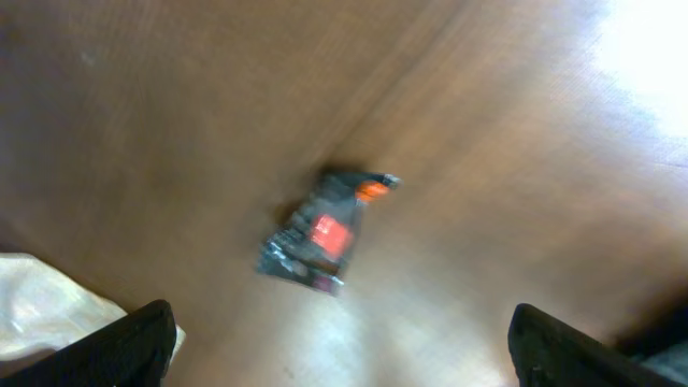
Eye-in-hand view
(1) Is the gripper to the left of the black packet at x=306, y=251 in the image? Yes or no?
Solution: no
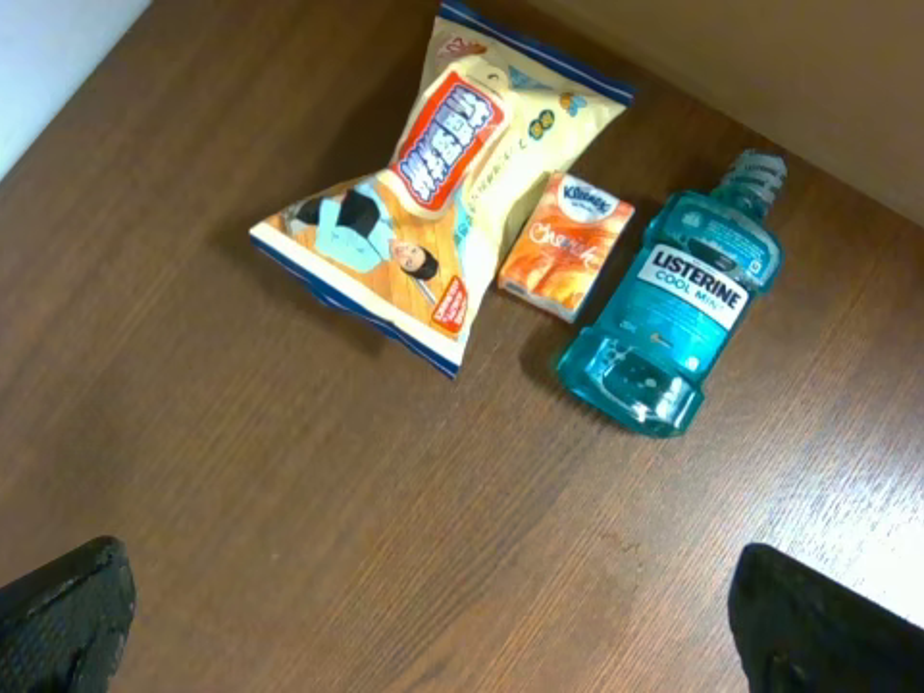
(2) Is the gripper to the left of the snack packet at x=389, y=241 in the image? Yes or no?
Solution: no
